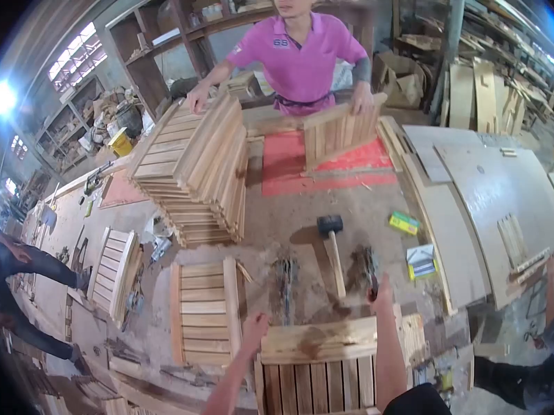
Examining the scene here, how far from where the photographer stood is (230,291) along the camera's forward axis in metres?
0.73

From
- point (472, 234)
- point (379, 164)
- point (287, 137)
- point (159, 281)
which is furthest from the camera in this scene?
point (287, 137)

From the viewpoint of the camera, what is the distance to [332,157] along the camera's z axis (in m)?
0.99

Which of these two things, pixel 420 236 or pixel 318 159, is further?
pixel 318 159

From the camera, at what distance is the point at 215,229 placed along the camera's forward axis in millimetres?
834

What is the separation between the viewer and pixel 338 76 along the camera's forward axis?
80.92 inches

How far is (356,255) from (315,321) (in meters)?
0.28

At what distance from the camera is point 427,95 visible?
1.80 m

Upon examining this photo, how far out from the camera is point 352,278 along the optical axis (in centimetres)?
69.3

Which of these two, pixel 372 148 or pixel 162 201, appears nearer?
pixel 162 201

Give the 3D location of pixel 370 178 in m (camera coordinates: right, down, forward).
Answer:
(0.424, -0.136, 0.903)

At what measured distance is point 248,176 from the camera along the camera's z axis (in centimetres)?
103.3

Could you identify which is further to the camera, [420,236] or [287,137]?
[287,137]

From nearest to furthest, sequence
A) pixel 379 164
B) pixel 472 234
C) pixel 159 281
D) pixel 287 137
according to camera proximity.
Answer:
pixel 472 234
pixel 159 281
pixel 379 164
pixel 287 137

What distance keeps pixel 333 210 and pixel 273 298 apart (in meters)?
0.42

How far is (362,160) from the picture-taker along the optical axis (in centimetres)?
95.6

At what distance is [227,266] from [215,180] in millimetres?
334

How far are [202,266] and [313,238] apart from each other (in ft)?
1.51

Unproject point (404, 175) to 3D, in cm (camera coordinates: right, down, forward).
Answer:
(58.8, -15.1, 85.6)

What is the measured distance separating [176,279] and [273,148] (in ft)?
2.66

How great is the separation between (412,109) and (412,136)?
180.1 cm

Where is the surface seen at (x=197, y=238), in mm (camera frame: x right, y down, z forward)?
(-341, 130, 857)

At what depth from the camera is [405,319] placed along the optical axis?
54.6cm
